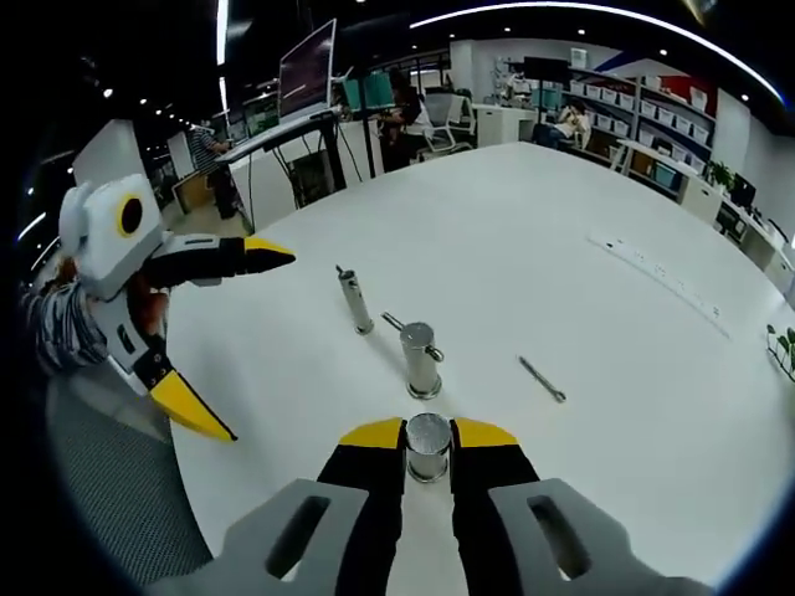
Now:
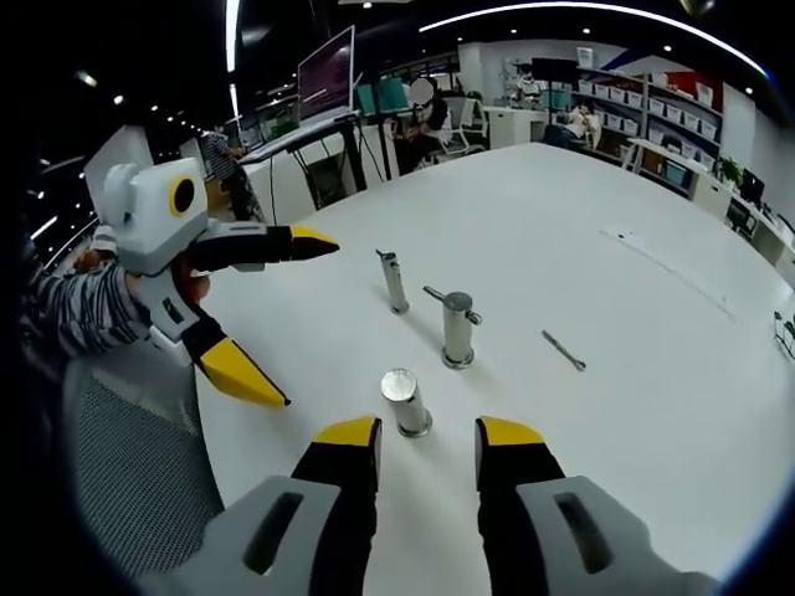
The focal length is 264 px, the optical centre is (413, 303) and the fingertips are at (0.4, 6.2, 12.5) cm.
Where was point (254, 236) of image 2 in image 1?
[206, 250]
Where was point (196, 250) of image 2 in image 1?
[152, 266]
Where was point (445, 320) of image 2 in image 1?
[405, 353]
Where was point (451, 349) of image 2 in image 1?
[415, 380]
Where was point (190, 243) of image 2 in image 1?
[144, 262]
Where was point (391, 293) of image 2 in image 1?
[354, 313]
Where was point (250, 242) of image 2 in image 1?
[204, 256]
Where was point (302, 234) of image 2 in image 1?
[256, 245]
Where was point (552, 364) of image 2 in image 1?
[529, 395]
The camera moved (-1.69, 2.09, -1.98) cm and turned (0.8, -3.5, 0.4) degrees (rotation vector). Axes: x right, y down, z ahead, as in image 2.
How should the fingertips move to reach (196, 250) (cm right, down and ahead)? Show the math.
Match in image 1: (152, 266)
Lens distortion: too large to triangulate
Estimated depth ≈ 15.0 cm
Right of the camera ≈ -16.9 cm
Down from the camera ≈ -4.2 cm
From the fingertips = (right, down, depth) − fingertips = (-16.9, -4.2, 15.0) − (0.4, 6.2, 12.5) = (-17.3, -10.4, 2.5) cm
Between the fingers? no
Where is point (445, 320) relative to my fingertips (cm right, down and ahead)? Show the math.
Match in image 1: (405, 353)
Lens distortion: small
Without the rotation = (405, 353) rotated by (-0.8, 3.5, -0.4) degrees = (421, 357)
Parallax in y = 357 − 320 = 37 px
Pixels from centre = 357 − 303 = 54 px
Depth = (focal length × move down − pixels from centre × move ahead) ÷ parallax = (264 × 2.09 − 54 × (-1.98)) ÷ 37 = (551.76 − (-106.92)) ÷ 37 = 658.68 ÷ 37 = 17.8 cm
Right of the camera = (x − centre x) × depth ÷ focal length = (445 − 413) × 17.8 ÷ 264 = 2.2 cm
Down from the camera = (y − centre y) × depth ÷ focal length = (320 − 303) × 17.8 ÷ 264 = 1.1 cm
From the fingertips = (right, down, depth) − fingertips = (2.2, 1.1, 17.8) − (0.4, 6.2, 12.5) = (1.8, -5.1, 5.3) cm
Between the fingers? no
